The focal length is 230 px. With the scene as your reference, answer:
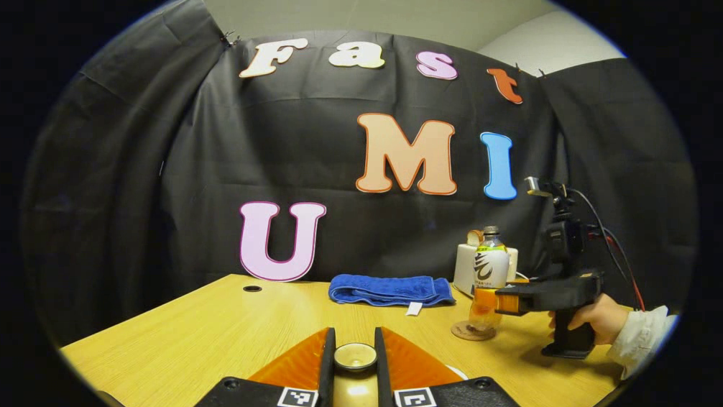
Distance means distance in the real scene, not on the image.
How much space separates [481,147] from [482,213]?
0.969 feet

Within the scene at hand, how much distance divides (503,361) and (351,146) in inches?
30.04

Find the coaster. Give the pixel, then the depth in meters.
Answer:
[473,331], 0.317 meters

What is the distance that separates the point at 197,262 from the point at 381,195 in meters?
0.672

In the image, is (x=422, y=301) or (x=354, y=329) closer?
(x=354, y=329)

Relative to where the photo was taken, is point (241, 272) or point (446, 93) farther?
point (446, 93)

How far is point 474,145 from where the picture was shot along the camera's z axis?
790 mm

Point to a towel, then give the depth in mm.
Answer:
(392, 289), 562 mm

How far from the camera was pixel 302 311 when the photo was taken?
0.429 m

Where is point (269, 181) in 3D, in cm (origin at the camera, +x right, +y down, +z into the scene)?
(-31.2, -9.0, 73.7)

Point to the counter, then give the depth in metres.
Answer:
(200, 339), 0.221 metres

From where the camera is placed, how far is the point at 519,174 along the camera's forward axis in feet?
2.518

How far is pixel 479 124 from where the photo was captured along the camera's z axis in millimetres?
803

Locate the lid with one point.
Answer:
(355, 357)

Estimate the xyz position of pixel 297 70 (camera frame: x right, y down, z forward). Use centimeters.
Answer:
(-26.0, -65.1, 80.4)

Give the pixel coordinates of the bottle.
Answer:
(489, 282)

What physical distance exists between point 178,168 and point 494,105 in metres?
1.269

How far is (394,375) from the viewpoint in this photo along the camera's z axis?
0.257 ft

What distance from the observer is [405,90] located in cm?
79.8

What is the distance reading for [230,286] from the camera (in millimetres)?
521

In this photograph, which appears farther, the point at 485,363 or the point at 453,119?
the point at 453,119

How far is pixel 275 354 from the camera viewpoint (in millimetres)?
235
